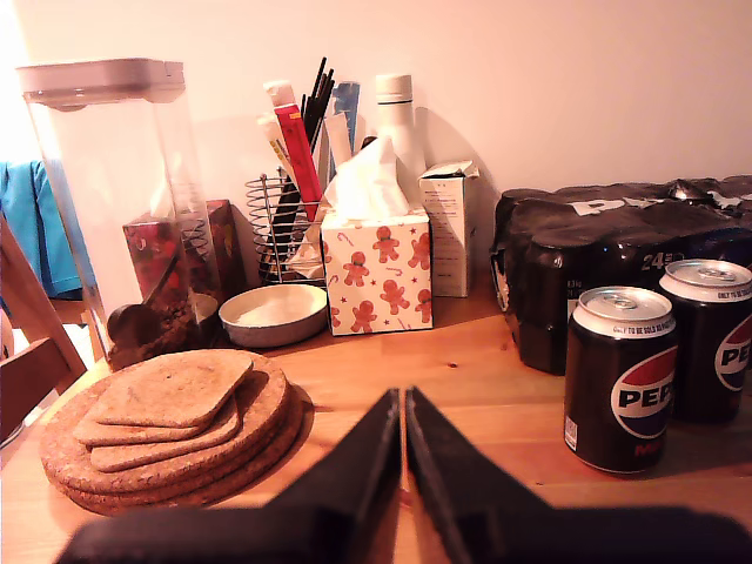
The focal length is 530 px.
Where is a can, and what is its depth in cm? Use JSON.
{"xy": [623, 335], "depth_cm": 33.8}
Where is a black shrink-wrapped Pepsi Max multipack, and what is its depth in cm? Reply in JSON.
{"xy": [568, 241], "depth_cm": 47.2}
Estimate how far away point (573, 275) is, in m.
0.47
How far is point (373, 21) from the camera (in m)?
0.66
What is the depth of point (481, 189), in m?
0.72
